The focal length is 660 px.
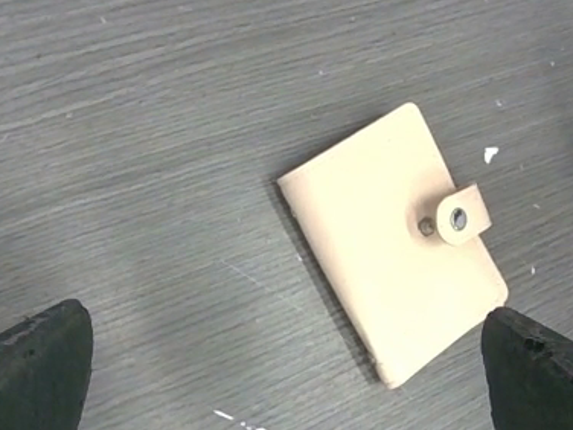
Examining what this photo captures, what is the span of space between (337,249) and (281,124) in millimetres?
61

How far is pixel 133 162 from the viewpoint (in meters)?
0.268

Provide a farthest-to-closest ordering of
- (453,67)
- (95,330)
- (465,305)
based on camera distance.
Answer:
(453,67) → (465,305) → (95,330)

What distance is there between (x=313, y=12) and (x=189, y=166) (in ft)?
0.308

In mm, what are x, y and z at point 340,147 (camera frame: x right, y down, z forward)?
(23, -29, 282)

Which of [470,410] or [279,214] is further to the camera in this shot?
[470,410]

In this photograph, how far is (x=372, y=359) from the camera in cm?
28.5

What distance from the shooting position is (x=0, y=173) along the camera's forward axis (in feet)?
0.820

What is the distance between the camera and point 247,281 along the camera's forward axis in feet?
0.913

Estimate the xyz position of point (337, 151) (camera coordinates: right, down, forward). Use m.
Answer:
(0.022, -0.027, 0.281)

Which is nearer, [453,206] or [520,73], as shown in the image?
[453,206]

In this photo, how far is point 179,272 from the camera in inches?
10.59

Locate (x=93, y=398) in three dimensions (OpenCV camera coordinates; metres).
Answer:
(-0.074, 0.071, 0.252)

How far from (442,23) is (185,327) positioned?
19.4 centimetres

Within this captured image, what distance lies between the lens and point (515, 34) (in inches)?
13.56

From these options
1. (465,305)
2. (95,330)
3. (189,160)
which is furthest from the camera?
(465,305)

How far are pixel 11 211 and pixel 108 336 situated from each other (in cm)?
6.0

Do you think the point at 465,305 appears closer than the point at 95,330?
No

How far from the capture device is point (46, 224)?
25.4 centimetres

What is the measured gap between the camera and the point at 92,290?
0.256 meters

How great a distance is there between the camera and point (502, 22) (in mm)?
342

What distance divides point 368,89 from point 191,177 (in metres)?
0.095
